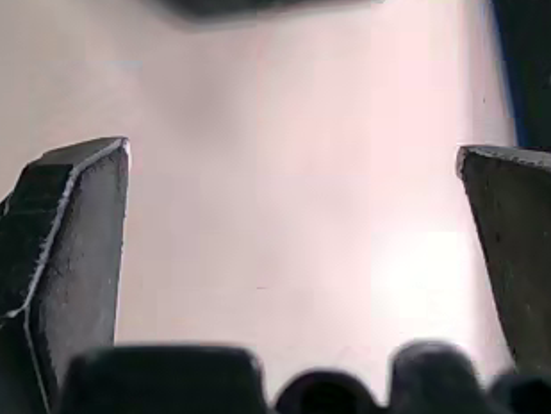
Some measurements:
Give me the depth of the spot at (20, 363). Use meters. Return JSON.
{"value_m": 0.065}

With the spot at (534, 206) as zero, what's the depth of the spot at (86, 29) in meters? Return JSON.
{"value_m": 0.058}

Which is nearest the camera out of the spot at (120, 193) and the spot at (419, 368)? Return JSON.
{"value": "spot at (419, 368)"}

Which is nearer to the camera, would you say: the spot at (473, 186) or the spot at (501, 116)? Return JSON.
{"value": "spot at (473, 186)"}

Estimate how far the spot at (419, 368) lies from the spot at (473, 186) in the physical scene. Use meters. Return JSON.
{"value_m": 0.052}

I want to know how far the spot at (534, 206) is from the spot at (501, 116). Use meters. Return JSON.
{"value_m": 0.530}

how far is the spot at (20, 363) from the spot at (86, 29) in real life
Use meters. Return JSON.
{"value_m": 0.096}

